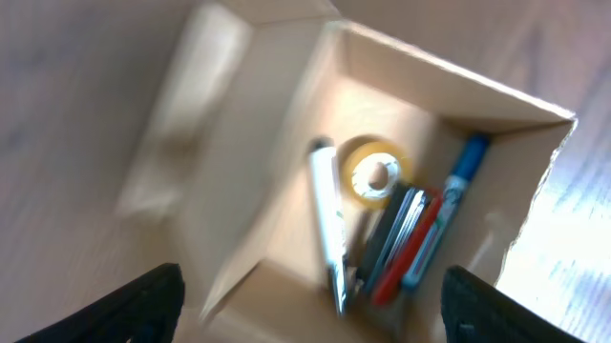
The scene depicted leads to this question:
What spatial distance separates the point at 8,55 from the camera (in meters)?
0.308

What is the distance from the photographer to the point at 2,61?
0.309 m

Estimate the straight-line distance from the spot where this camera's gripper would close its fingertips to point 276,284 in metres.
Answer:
0.181

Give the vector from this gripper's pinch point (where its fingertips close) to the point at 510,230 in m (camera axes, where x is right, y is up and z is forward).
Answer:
(0.112, 0.002, 0.074)

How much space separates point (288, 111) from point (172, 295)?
11.8 cm

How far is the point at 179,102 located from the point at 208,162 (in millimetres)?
63

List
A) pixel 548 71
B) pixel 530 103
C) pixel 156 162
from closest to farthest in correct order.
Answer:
pixel 530 103, pixel 548 71, pixel 156 162

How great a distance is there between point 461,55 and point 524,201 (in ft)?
0.475

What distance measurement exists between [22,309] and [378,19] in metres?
0.449

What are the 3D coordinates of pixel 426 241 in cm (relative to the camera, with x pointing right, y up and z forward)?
(9.7, -5.7, 25.3)

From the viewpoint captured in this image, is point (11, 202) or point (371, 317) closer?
point (371, 317)

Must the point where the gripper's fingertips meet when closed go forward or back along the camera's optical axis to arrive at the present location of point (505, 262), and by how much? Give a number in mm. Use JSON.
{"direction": "forward", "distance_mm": 65}

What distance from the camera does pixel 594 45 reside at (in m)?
0.244

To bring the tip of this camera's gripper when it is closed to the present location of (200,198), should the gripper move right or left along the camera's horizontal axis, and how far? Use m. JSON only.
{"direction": "left", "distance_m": 0.098}

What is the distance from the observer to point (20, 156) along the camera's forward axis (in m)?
0.310

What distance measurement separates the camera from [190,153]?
28.9 centimetres

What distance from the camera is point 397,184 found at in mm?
258

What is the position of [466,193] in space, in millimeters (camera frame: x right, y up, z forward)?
(127, -17, 247)

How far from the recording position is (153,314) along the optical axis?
0.266ft

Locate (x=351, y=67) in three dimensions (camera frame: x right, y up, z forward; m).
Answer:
(0.033, 0.079, 0.231)

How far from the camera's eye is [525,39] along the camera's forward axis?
25.0 centimetres

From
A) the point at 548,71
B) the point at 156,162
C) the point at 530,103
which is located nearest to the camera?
the point at 530,103

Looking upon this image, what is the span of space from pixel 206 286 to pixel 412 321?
0.531 feet

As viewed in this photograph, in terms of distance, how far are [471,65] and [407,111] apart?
6.5 centimetres

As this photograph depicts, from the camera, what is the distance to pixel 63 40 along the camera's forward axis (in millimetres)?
300

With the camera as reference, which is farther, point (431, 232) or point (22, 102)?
point (22, 102)

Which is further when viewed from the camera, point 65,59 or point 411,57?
point 65,59
